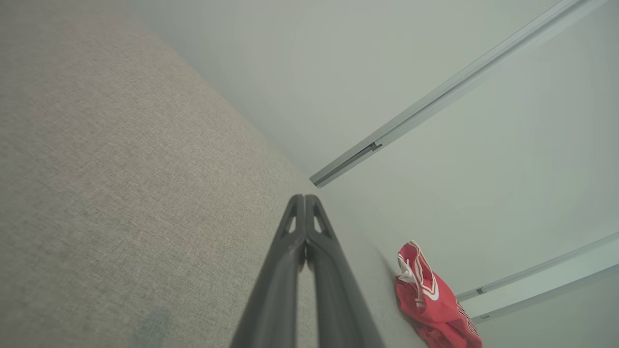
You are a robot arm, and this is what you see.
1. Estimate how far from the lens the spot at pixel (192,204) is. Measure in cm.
About 20.3 centimetres
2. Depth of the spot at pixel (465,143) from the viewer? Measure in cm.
About 72.0 centimetres
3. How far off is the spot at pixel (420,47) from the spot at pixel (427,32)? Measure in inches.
About 1.4 inches
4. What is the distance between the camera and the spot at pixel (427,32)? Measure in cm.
About 56.7 centimetres
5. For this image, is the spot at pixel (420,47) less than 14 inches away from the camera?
No
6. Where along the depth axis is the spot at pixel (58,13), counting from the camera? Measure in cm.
About 20.6 centimetres
